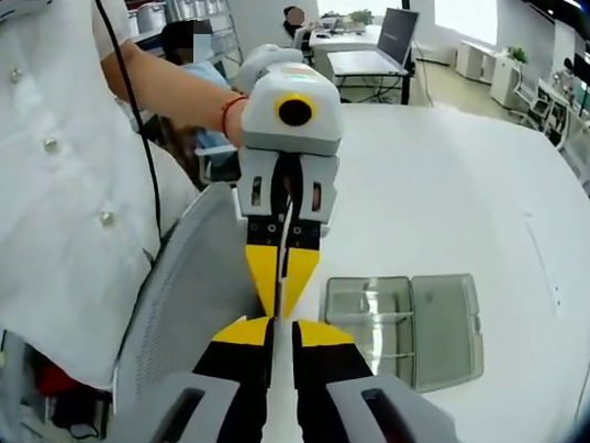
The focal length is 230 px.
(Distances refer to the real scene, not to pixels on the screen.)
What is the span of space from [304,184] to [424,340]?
255mm

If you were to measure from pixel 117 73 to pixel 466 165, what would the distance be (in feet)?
2.401

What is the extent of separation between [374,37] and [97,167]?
2.555 meters

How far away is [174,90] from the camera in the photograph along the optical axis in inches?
9.27

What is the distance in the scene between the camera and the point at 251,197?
0.575 ft

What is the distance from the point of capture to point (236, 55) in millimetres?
2857

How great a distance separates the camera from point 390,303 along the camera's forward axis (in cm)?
30.6

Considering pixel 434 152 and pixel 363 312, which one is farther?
pixel 434 152

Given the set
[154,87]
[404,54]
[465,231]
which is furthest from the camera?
[404,54]

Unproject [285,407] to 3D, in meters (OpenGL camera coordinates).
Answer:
(-0.009, -0.246, -0.235)

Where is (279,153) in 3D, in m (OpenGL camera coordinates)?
(-0.012, 0.055, -0.180)

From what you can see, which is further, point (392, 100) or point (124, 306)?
point (392, 100)

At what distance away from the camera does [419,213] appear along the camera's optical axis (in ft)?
1.298

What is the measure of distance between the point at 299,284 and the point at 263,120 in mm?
132

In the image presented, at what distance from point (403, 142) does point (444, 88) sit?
3205 millimetres

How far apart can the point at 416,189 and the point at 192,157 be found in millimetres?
997

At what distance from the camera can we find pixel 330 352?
0.079 metres

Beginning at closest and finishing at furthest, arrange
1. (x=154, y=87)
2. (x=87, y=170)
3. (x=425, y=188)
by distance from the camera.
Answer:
(x=87, y=170), (x=154, y=87), (x=425, y=188)

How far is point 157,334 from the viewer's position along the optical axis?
207mm

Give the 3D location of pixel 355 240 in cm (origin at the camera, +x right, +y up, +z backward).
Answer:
(10.2, -3.2, -38.2)

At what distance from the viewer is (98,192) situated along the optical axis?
14.8 centimetres

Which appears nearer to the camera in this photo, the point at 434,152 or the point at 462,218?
the point at 462,218

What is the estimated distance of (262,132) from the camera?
160 millimetres
